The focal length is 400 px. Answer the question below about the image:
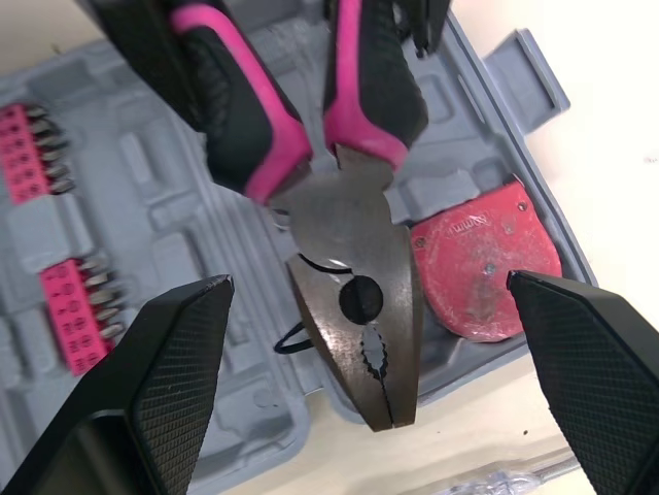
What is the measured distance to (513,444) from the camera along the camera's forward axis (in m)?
0.18

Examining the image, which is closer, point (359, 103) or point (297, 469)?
point (359, 103)

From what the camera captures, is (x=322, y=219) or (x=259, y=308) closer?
(x=322, y=219)

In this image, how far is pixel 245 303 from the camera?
0.17 meters

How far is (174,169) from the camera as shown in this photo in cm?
18.3

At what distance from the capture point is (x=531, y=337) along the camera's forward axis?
93 millimetres

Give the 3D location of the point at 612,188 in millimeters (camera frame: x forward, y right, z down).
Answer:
(202, 144, -31)

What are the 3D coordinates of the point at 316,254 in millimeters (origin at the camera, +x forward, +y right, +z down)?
(98, -3, 1)

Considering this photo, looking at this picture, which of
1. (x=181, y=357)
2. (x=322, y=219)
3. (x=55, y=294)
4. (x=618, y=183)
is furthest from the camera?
(x=618, y=183)

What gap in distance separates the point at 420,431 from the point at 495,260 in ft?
0.27

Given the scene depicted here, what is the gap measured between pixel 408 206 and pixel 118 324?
0.13m

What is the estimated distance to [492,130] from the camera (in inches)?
7.21

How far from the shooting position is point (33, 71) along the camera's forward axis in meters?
0.18

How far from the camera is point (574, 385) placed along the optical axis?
7.6 cm

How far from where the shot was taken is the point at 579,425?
7.5 cm

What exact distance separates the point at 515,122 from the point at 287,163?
0.450ft

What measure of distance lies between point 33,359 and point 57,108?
0.12 m

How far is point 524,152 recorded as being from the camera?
0.583ft

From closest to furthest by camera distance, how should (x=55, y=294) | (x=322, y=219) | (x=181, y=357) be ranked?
1. (x=181, y=357)
2. (x=322, y=219)
3. (x=55, y=294)

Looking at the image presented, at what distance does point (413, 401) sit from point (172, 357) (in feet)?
0.21

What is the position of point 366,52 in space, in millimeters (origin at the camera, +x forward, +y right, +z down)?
(84, 8, -41)

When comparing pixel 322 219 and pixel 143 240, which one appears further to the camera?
pixel 143 240

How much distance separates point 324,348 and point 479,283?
8.9 cm
